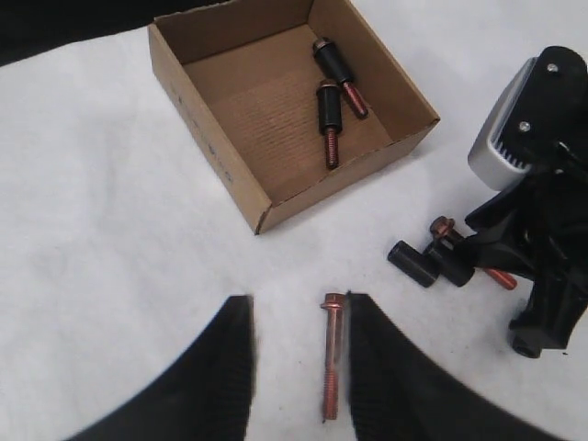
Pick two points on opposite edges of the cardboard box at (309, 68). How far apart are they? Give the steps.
Real size ≈ 15.7 cm
Edge pixels: (195, 139), (373, 30)
Size in pixels = √((373 − 195)² + (139 − 30)²) = 209 px
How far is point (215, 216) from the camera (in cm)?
31.3
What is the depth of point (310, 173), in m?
0.340
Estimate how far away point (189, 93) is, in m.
0.295
